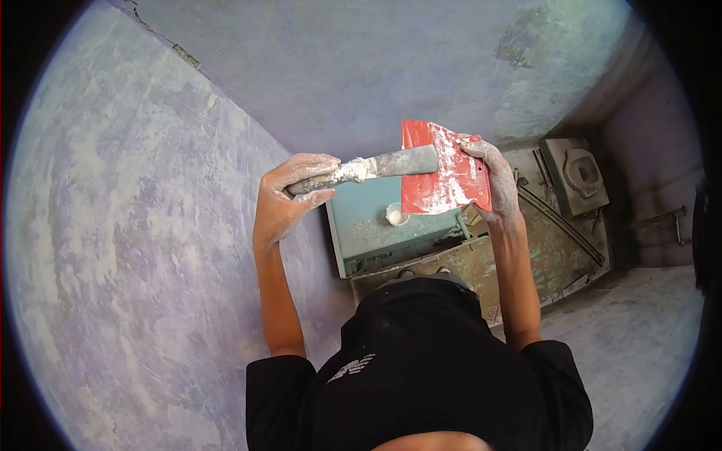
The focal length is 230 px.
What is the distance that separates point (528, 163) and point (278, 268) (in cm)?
182.5

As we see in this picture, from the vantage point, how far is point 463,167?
0.244 metres

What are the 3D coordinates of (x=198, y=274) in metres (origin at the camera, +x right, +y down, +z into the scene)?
(-0.316, 0.075, 0.370)

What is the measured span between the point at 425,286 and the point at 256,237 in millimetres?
390

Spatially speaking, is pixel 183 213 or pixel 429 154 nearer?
pixel 429 154

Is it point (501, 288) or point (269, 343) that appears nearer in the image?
point (501, 288)

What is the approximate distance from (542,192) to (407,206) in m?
1.736

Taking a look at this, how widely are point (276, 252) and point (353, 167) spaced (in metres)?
0.164

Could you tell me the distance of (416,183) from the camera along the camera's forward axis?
0.808 ft

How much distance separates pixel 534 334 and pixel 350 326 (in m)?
0.361

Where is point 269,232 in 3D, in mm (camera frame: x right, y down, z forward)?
(-113, -5, 280)

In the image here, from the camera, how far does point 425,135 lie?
0.837 feet

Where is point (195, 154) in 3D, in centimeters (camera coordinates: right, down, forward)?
(-37.4, -18.8, 40.6)

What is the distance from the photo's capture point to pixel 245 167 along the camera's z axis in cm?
61.5

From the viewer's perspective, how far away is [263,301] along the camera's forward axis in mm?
348

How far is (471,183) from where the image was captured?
240mm

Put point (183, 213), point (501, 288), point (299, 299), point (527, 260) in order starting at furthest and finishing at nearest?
point (299, 299)
point (183, 213)
point (501, 288)
point (527, 260)

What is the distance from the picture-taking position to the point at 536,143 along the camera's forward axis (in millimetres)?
1233

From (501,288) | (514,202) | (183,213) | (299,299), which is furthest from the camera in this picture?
(299,299)

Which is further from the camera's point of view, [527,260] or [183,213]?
[183,213]

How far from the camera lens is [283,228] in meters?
0.277

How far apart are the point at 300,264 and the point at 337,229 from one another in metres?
0.244

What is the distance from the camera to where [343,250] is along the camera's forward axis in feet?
3.236
